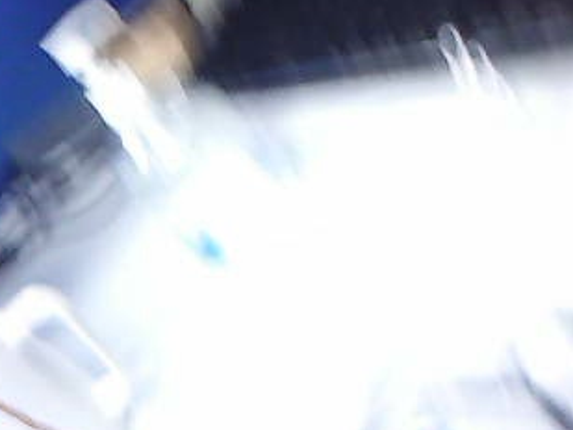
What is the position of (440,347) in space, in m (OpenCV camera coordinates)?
(0.068, 0.058, 0.381)

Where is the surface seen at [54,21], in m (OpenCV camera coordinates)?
(-0.237, -0.197, 0.845)

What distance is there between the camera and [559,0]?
41.4 cm

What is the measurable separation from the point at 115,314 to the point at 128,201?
0.12 m

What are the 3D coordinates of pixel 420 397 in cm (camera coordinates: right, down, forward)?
(5.7, 7.7, 37.2)

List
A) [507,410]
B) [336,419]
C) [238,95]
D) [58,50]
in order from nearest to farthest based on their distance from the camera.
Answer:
[507,410], [336,419], [58,50], [238,95]

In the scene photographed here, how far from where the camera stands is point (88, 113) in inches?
28.69

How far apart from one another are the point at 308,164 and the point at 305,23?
0.357ft

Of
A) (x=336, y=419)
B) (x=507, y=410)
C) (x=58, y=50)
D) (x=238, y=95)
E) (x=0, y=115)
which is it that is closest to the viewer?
(x=507, y=410)

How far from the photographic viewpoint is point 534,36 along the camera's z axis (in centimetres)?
42.1

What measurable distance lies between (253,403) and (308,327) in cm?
4.7

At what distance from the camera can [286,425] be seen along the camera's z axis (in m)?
0.41

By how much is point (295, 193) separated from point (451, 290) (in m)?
0.14

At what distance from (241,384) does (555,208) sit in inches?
7.19

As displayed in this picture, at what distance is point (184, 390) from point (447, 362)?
6.56 inches

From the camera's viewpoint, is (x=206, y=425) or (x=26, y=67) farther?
(x=26, y=67)

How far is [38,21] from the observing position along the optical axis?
83.2cm

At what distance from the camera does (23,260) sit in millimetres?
720

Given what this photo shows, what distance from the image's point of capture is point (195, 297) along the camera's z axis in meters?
0.53

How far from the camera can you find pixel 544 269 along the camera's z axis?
1.217 feet

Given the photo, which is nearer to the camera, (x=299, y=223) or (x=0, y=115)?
(x=299, y=223)

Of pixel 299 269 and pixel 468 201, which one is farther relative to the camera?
pixel 299 269

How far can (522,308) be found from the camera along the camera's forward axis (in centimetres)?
36.6
